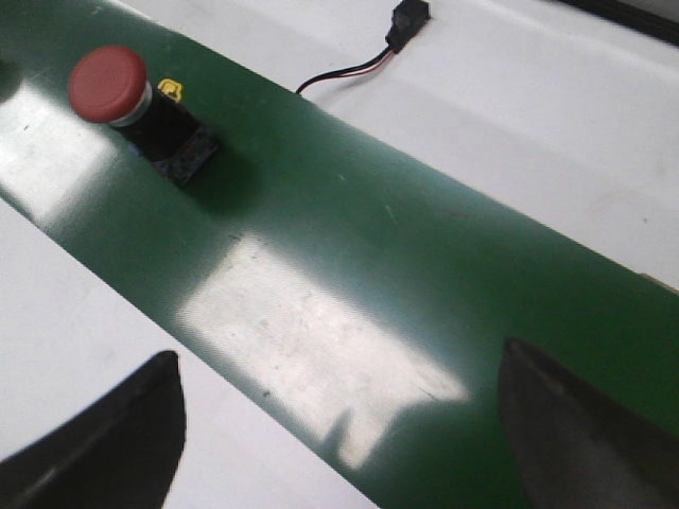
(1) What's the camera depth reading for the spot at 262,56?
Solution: Approx. 39.6 cm.
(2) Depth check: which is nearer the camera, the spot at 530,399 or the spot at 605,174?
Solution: The spot at 530,399.
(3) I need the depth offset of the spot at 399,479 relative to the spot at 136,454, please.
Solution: Approx. 13.6 cm.
